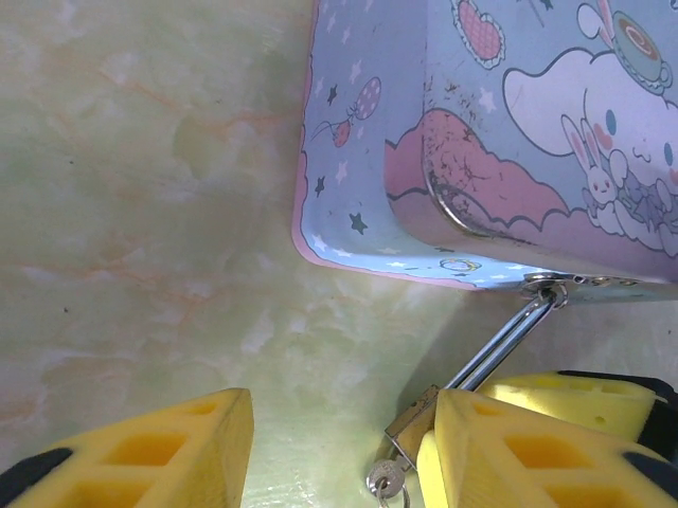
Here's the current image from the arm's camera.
Query: What depth would a depth sensor at the camera report for the padlock at (414, 420)? Reply in plain English.
Result: I'd say 15.4 cm.
Query: Give me the depth of the spot at (619, 400). Reply in plain English.
Result: I'd estimate 14.3 cm.
Query: Is the key at (387, 485) less than 10 cm out from the lens? Yes or no?
Result: No
Query: If I drew a straight line from the spot at (239, 432) to the spot at (503, 293), how long would it be? Reply in plain English.
Result: ~15.1 cm
Query: From this vantage point, how far off is the spot at (277, 327)? Reply in plain English.
Result: Maybe 14.0 cm.
Query: how far between the padlock at (414, 420) and the key at (387, 485)
Reply in plain English.
Result: ~2.5 cm
